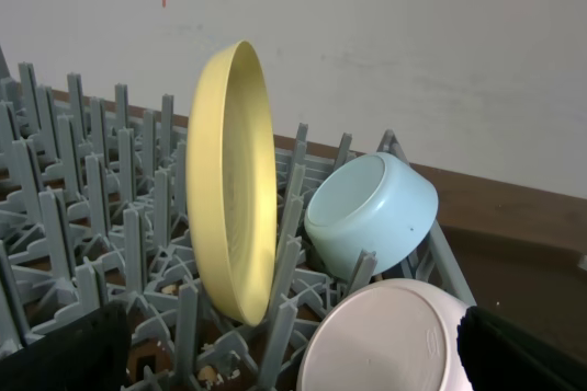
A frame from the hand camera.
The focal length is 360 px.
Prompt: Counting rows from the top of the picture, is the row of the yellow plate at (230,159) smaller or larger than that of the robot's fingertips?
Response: smaller

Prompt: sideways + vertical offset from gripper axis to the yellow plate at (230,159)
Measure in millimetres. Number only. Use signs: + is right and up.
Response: -50, -23

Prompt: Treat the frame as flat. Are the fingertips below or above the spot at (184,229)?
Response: below

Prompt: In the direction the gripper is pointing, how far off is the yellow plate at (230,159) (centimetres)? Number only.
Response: 18.9

